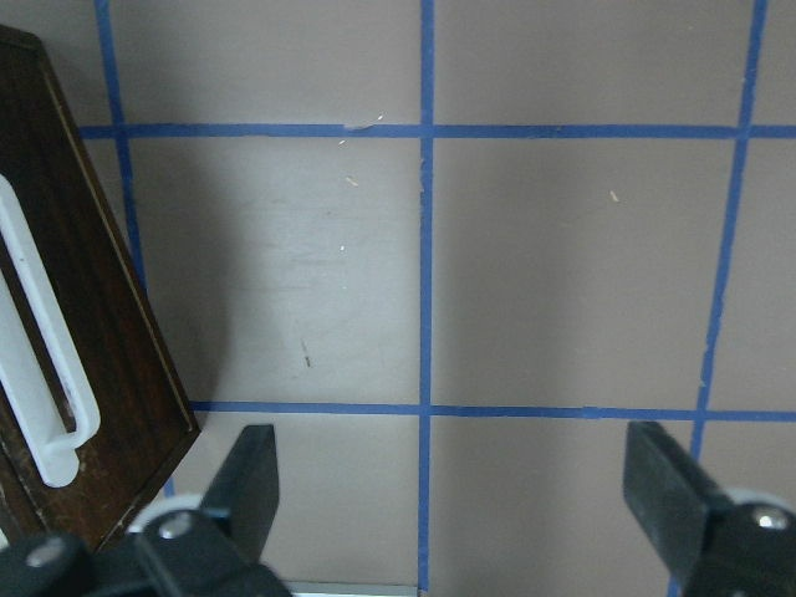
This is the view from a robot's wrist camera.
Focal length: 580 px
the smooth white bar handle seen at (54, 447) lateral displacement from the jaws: Left: 21.8 cm
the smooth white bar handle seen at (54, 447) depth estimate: 33.3 cm
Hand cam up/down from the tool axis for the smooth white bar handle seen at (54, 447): Down
